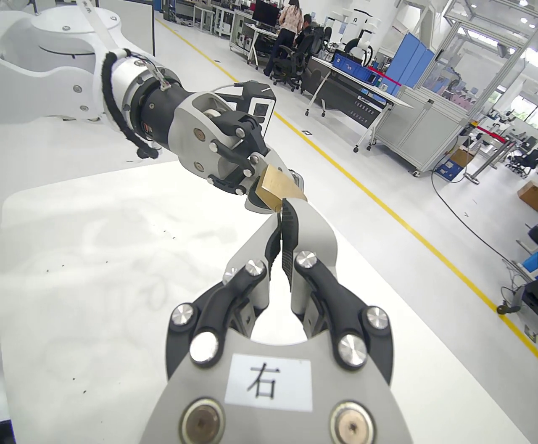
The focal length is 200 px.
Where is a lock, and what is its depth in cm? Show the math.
Location: (279, 187)
Edges: (266, 204), (290, 179)
Span in the image = √((290 - 266)² + (204 - 179)²) = 35 px
Physical span ≈ 3.2 cm
Depth = focal length · physical span / span in the image = 200 · 3.2 / 35 = 18.3 cm
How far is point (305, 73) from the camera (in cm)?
385.3
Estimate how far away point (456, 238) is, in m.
1.94
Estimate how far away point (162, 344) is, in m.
0.26
